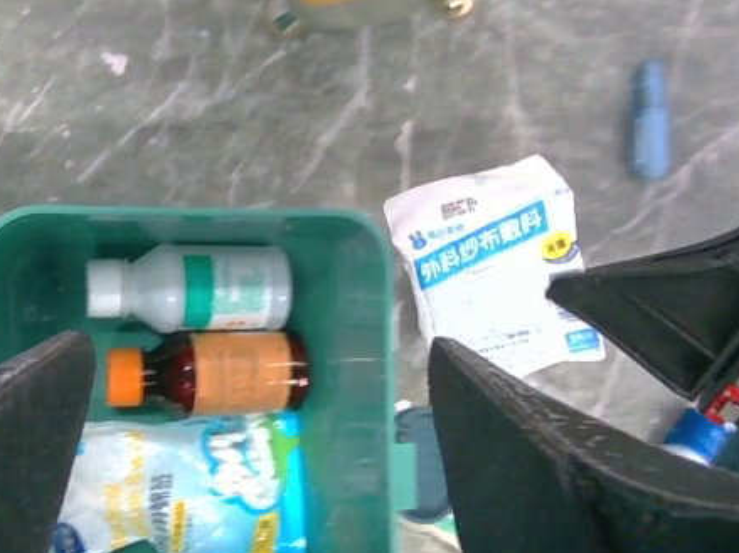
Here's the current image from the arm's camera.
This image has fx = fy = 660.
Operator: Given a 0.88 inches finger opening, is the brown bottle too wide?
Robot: yes
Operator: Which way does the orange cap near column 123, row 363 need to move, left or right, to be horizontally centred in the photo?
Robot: right
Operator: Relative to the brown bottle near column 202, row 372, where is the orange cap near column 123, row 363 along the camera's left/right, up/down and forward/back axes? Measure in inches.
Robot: left 1.5 inches, up 0.2 inches, back 0.1 inches
